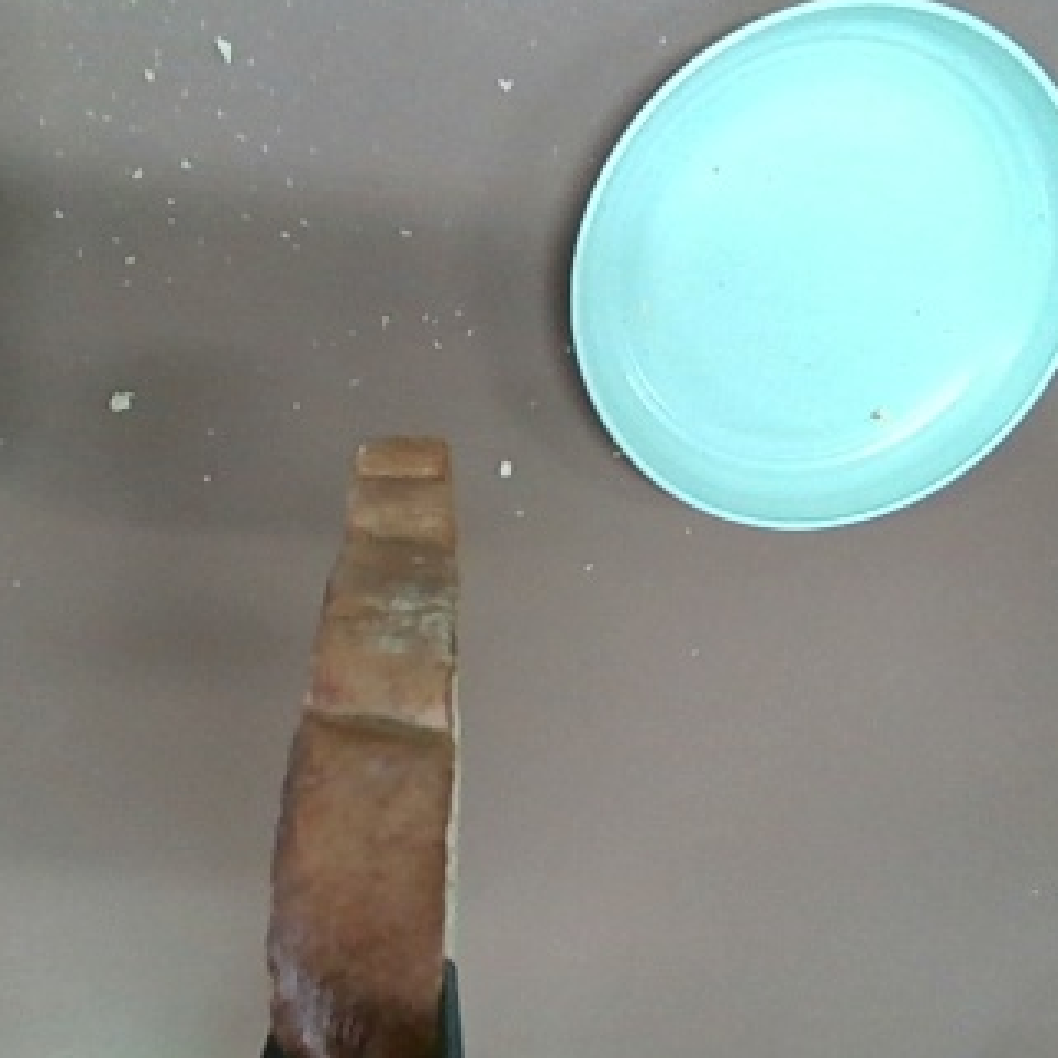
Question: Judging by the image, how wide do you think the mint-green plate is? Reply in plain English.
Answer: From the image, the width of the mint-green plate is estimated at 0.20 meters.

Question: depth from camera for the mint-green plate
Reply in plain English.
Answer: Measured from the camera, the mint-green plate is 0.49 meters away.

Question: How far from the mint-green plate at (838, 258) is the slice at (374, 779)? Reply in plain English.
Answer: The mint-green plate lies at a distance from the slice of about 0.41 meters.

